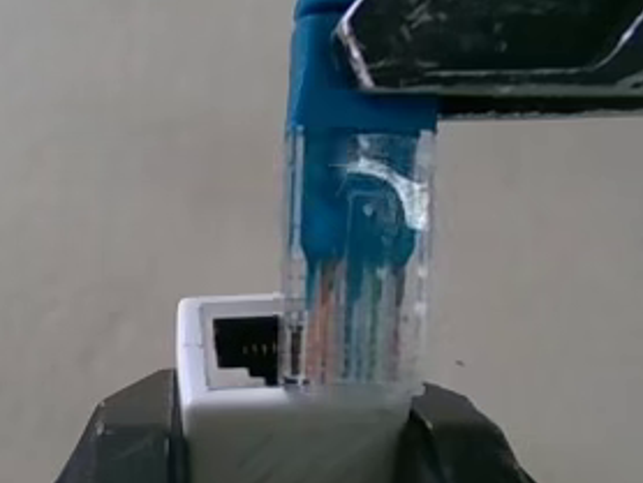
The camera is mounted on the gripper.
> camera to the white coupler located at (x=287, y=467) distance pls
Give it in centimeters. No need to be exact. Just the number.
8
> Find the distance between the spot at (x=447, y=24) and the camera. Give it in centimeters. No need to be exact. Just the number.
7
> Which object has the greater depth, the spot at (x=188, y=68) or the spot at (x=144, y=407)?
spot at (x=188, y=68)
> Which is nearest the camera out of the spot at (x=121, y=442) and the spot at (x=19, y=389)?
spot at (x=121, y=442)
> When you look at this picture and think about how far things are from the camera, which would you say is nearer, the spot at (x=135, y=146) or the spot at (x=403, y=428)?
spot at (x=403, y=428)
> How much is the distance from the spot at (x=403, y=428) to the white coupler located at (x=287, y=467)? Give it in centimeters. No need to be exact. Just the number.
1
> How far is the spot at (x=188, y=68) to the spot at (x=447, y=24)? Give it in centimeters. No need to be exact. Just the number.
8
